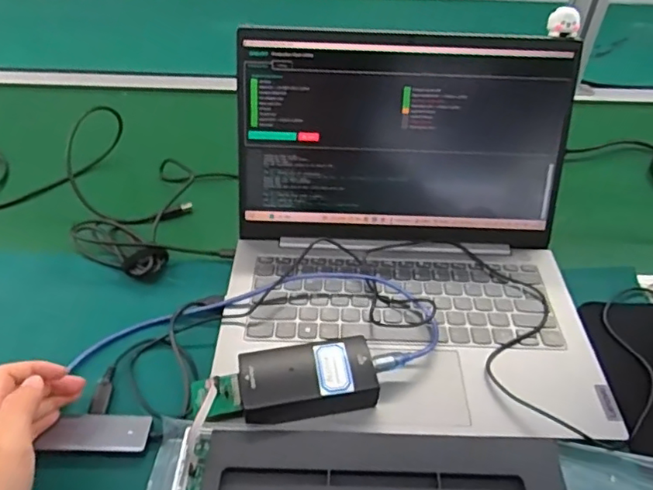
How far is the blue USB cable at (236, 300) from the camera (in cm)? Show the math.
Edge pixels: (84, 349), (437, 345)
Physical span ≈ 30.6 cm
Apparent span = √((437 - 84)² + (349 - 345)²) = 353 px
Focal length ≈ 560 px
Distance = focal length · physical span / apparent span = 560 · 30.6 / 353 = 48.5 cm
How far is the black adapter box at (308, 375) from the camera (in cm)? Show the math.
Edge pixels: (239, 391), (375, 370)
Physical span ≈ 10.6 cm
Apparent span = √((375 - 239)² + (391 - 370)²) = 138 px
Distance = focal length · physical span / apparent span = 560 · 10.6 / 138 = 43.0 cm
